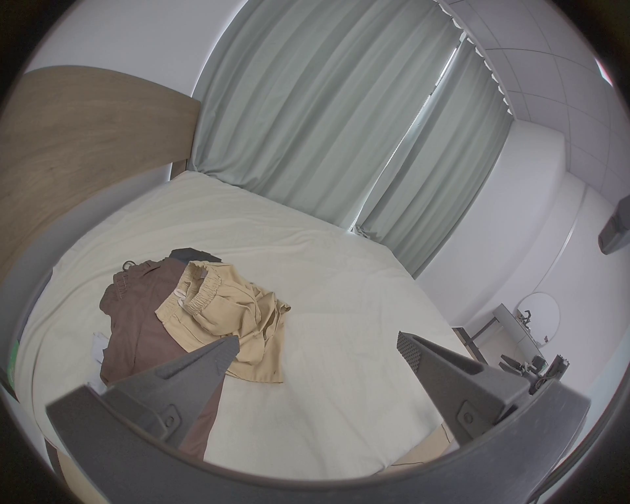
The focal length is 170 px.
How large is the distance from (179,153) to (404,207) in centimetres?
186.0

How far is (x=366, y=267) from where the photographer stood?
1.048 m

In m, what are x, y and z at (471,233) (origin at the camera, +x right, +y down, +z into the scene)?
(1.901, -0.227, 1.598)

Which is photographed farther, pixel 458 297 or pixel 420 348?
pixel 458 297

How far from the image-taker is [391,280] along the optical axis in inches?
42.60

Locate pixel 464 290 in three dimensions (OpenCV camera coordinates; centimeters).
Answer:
(176.6, 45.0, 157.8)

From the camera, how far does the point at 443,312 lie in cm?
171.8

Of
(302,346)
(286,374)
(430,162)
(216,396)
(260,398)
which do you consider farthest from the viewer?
(430,162)

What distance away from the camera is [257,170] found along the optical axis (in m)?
1.097

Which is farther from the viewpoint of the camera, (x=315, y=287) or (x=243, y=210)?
(x=243, y=210)

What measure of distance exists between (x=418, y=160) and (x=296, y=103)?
1.090m

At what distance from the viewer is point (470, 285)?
5.029ft

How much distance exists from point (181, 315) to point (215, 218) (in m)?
0.535

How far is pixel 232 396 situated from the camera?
0.249 m

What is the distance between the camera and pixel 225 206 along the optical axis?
2.695ft

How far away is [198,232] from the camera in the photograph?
0.556 m

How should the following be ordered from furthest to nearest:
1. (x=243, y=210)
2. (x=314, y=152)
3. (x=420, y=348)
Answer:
(x=314, y=152) → (x=243, y=210) → (x=420, y=348)

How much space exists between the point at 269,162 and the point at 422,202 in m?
1.499

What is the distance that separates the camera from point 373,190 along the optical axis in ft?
4.541

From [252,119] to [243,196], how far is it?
52.5 centimetres

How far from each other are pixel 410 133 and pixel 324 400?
67.98 inches

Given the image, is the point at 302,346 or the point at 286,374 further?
the point at 302,346

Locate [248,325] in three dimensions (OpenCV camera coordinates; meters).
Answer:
(-0.132, 0.145, 0.312)
